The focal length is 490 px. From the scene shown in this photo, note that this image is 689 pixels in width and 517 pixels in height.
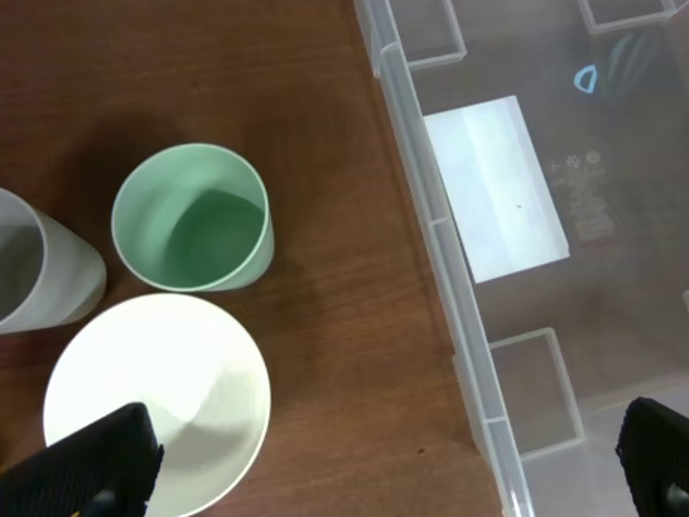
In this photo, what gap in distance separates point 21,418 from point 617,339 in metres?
0.389

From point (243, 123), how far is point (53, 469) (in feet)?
1.014

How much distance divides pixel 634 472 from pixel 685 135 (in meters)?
0.348

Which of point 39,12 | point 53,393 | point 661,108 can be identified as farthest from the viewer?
point 39,12

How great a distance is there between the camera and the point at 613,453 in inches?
11.89

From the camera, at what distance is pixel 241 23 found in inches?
14.51

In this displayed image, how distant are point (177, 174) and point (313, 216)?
95 mm

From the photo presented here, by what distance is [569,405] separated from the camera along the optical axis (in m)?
0.308

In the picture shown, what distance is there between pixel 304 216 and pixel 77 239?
136mm

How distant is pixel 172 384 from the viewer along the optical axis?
0.319 meters

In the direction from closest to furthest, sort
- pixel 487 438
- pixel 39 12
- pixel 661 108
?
pixel 487 438 → pixel 661 108 → pixel 39 12

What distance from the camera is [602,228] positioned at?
32.7cm

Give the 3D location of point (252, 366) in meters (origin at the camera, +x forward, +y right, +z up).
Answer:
(0.298, -0.054, -0.064)

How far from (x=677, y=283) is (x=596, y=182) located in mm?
91

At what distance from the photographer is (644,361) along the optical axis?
1.021 ft

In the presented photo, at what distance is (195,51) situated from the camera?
365 mm

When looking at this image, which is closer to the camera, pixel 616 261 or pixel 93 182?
pixel 616 261

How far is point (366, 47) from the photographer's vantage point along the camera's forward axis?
361mm

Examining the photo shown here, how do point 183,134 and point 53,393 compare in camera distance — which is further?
point 183,134

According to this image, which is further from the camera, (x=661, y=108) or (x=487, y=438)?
(x=661, y=108)

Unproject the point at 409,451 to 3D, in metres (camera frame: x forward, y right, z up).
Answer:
(0.309, 0.042, -0.124)

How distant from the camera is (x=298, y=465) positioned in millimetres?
310

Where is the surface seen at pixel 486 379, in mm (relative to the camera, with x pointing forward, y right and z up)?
(186, 55, -47)
